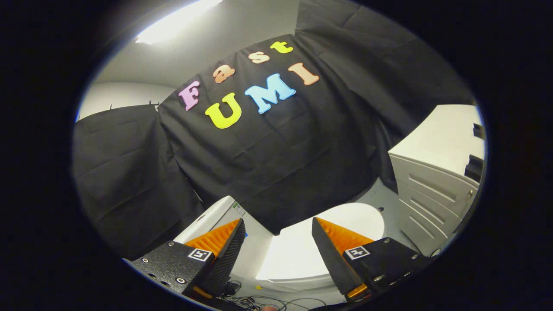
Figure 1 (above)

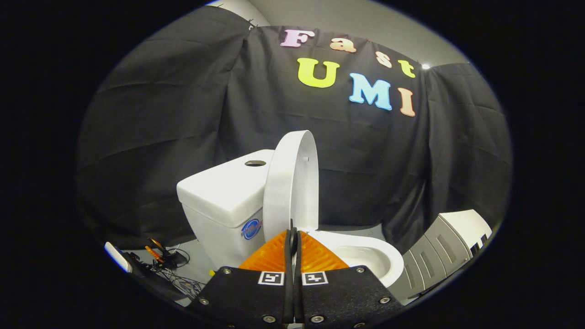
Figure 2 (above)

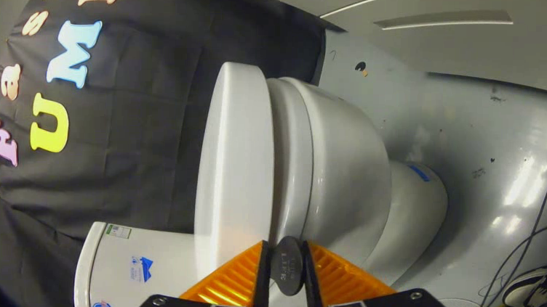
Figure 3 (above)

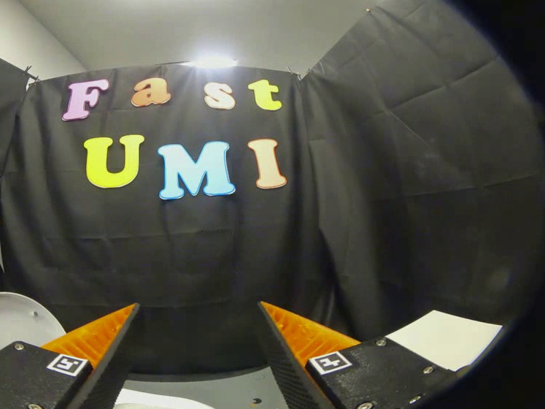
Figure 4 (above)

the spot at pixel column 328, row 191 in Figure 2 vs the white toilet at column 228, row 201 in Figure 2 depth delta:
36.9 in
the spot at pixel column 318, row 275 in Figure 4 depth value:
44.7 in
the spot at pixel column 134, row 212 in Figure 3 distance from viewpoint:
40.5 in
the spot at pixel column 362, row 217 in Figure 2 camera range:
46.9 in
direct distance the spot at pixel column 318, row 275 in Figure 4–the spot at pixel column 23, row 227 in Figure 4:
58.9 in
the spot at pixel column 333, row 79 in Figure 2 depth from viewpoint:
35.1 in
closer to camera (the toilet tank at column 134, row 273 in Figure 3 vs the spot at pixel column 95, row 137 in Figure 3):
the toilet tank at column 134, row 273 in Figure 3
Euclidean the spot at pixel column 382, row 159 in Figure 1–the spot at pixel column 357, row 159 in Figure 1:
9.6 in
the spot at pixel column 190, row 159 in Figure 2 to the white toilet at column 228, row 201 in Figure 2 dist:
32.1 in
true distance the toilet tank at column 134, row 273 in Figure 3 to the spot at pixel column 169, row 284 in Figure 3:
3.1 in
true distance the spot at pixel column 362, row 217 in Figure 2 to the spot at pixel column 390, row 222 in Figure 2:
12.7 in
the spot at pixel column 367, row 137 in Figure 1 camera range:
40.0 in
